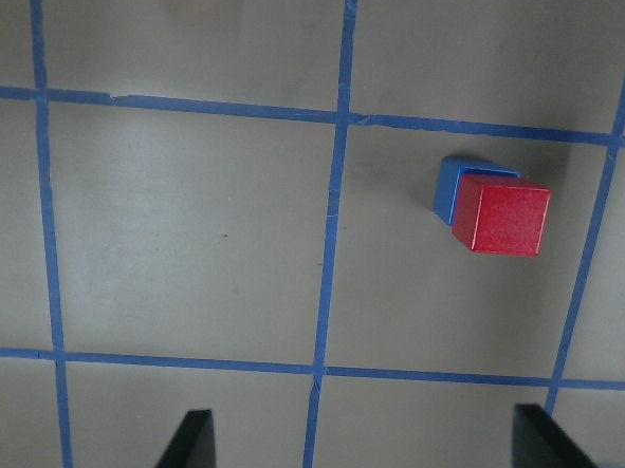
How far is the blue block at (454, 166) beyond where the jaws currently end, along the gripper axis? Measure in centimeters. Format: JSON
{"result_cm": 24.4}
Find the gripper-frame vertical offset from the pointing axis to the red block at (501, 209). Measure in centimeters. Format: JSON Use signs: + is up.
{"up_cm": 5.9}
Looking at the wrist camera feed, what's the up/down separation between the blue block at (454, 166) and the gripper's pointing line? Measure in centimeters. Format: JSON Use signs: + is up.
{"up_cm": 9.1}
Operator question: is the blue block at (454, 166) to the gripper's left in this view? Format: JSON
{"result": false}
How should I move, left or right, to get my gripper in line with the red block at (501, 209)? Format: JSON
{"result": "right"}
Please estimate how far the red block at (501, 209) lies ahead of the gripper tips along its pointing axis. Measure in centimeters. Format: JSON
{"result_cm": 18.6}
